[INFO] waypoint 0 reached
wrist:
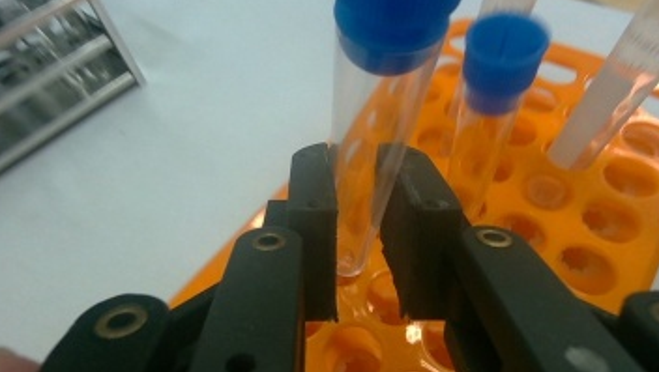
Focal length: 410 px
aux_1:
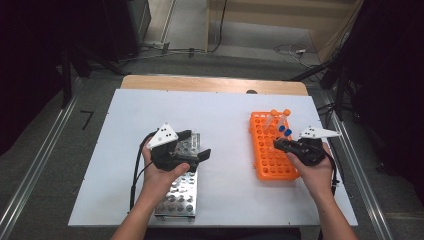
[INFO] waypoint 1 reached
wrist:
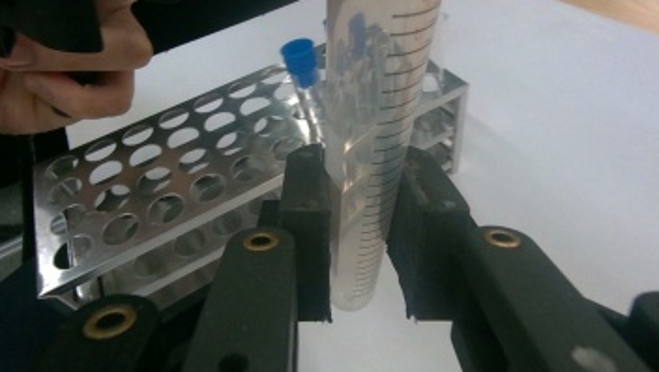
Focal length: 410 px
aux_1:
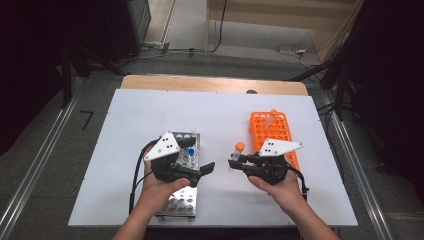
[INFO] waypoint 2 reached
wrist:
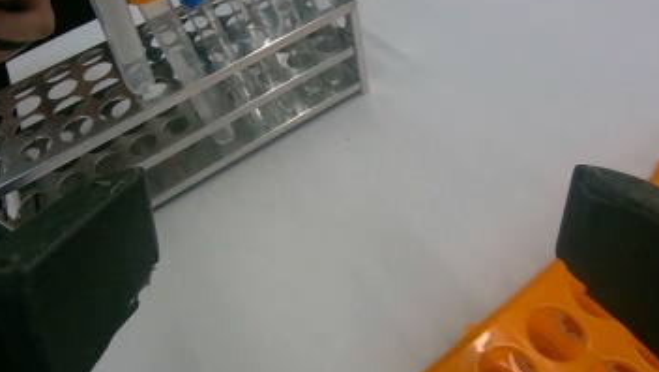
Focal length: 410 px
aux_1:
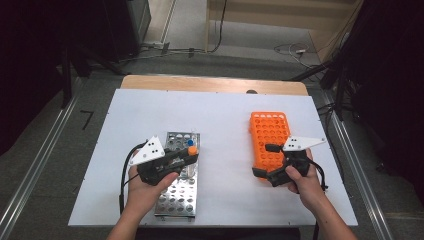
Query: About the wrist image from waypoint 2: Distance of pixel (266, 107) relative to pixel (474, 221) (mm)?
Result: Around 154 millimeters.
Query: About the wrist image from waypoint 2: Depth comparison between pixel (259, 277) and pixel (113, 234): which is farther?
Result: Pixel (259, 277).
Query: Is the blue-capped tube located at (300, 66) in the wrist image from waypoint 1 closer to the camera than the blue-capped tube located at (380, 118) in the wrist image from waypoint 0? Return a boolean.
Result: False
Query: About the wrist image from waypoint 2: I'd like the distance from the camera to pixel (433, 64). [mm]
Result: Around 312 millimeters.
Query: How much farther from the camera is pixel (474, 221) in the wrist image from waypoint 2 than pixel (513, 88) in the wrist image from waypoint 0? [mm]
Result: 137 millimeters.
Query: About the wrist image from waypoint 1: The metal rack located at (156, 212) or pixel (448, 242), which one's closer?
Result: Pixel (448, 242).
